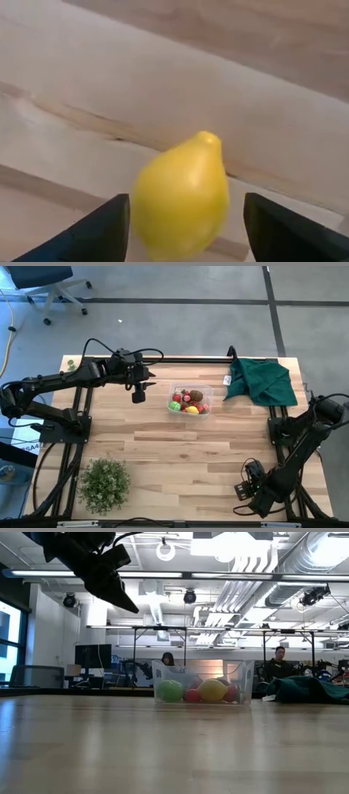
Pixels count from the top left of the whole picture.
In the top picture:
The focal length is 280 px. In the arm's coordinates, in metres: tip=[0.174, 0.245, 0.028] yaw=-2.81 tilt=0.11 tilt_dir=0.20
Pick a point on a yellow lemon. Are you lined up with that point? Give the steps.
Yellow lemon: at (179, 208)
Spot straight below the gripper: (187, 195)
Offset right in the image ~ -0.003 m
Offset up in the image ~ -0.005 m
Image right, in the arm's axes = (cos(yaw), sin(yaw)) = (cos(-2.81), sin(-2.81)) = (-0.946, -0.326)
Image up, in the arm's axes = (-sin(yaw), cos(yaw)) = (0.326, -0.946)
Move = offset right * image right + offset up * image up = -0.003 * (-0.946, -0.326) + (-0.005) * (0.326, -0.946) = (0.001, 0.006) m
Target = tip + move = (0.174, 0.245) + (0.001, 0.006) = (0.175, 0.251) m
Distance to move = sqrt(0.001**2 + 0.006**2) = 0.006 m
Lined up (within 0.02 m)? 0.006 < 0.02, so yes
